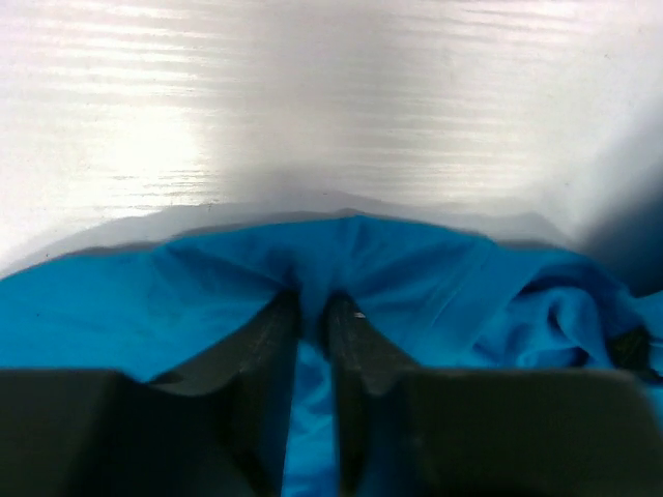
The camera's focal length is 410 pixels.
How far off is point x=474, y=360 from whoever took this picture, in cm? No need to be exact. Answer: ~15 centimeters.
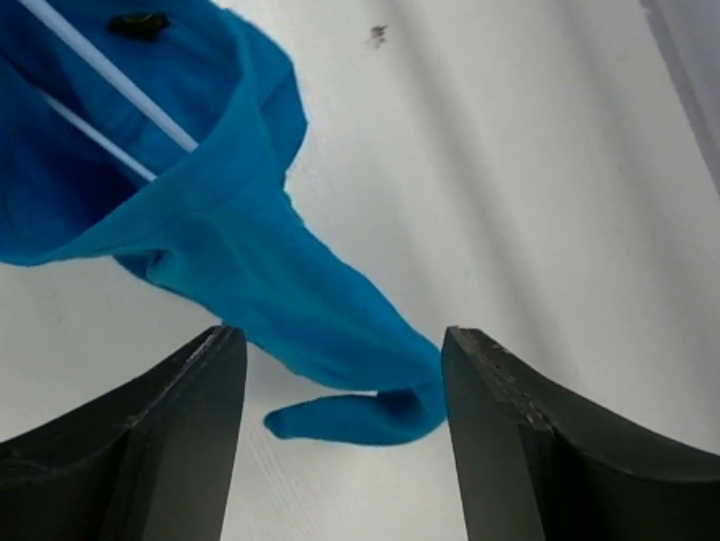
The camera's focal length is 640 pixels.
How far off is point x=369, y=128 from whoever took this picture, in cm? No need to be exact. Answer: ~49 centimeters.
